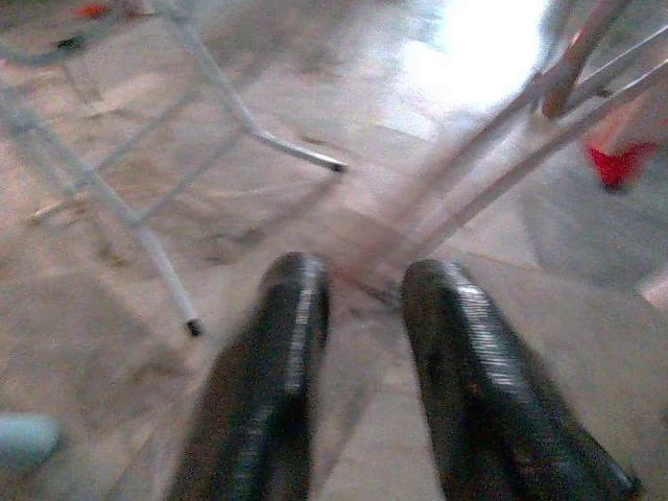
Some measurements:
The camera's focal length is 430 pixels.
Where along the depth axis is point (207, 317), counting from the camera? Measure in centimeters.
86.2 centimeters or so.

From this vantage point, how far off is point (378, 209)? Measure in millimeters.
I'd say 945 millimeters.

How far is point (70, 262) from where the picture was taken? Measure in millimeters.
About 978 millimeters from the camera.

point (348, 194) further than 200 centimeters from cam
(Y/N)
N

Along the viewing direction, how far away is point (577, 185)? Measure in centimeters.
It's roughly 92.9 centimeters from the lens.

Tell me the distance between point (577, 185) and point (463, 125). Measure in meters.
Just about 0.301 meters.

